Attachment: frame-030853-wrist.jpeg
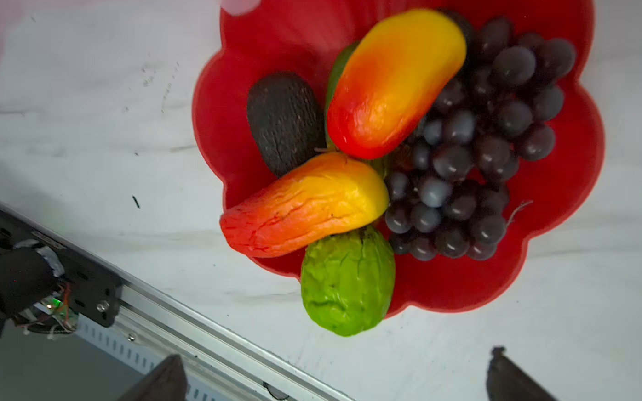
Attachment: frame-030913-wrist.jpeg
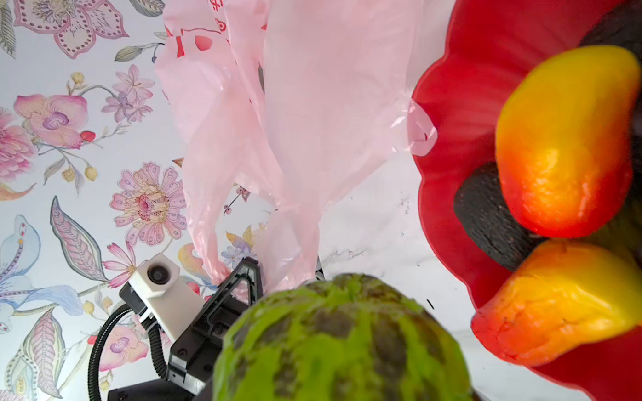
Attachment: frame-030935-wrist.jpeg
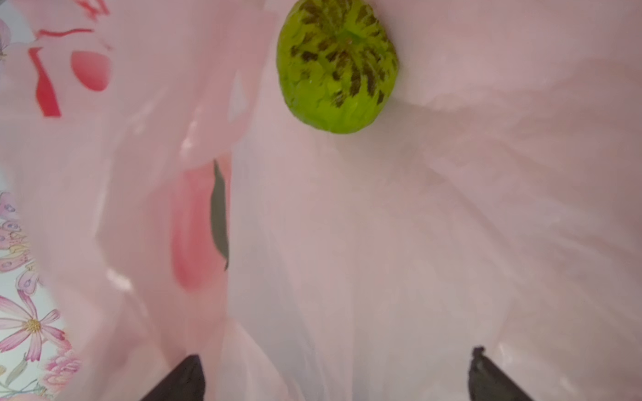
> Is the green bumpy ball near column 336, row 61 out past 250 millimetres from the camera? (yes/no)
no
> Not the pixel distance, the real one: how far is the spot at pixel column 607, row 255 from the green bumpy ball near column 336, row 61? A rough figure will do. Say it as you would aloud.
one hundred thirty-nine millimetres
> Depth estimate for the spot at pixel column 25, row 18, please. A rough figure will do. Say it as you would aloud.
three hundred sixty-six millimetres
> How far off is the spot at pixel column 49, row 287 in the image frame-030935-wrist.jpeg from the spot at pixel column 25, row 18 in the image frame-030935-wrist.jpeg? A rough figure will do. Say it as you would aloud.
three hundred twenty-four millimetres
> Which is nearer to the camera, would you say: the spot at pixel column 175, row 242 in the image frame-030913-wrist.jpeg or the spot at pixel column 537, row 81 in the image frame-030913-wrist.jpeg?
the spot at pixel column 537, row 81 in the image frame-030913-wrist.jpeg
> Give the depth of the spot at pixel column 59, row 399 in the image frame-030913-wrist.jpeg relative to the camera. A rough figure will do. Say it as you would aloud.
five hundred eighty-six millimetres
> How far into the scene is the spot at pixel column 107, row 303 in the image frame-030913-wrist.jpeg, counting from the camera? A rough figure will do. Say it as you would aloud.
six hundred six millimetres
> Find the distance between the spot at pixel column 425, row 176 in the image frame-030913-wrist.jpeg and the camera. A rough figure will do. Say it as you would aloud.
two hundred forty-five millimetres
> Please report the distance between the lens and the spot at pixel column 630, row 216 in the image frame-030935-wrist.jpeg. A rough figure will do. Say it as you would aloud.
one hundred nine millimetres
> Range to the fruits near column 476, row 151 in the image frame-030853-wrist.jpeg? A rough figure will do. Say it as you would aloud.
one hundred fifty-one millimetres
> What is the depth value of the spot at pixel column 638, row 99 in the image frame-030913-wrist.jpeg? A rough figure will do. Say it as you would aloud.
one hundred nine millimetres
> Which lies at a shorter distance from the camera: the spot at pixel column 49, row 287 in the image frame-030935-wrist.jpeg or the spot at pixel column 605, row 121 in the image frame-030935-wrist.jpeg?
the spot at pixel column 605, row 121 in the image frame-030935-wrist.jpeg
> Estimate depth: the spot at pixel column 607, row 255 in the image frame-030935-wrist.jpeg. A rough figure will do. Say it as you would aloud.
one hundred nineteen millimetres
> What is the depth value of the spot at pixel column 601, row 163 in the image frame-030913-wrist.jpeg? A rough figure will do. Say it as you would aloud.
one hundred fourteen millimetres
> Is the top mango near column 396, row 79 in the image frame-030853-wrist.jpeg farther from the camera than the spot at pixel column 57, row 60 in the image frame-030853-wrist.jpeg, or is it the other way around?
the spot at pixel column 57, row 60 in the image frame-030853-wrist.jpeg
